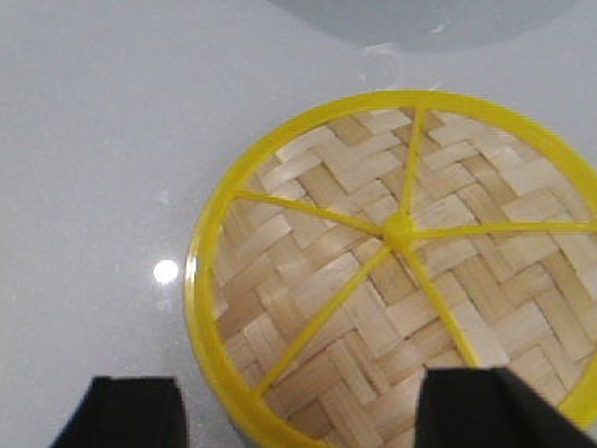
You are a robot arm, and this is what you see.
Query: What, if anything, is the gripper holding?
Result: The gripper isn't holding anything.
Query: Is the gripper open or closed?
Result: It is open.
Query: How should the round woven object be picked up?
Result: Grip it by its yellow rim and avoid pressing hard on the thin woven strips.
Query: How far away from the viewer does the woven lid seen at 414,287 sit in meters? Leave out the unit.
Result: 0.358
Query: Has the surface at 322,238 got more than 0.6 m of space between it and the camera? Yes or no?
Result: no
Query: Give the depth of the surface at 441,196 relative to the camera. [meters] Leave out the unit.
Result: 0.385
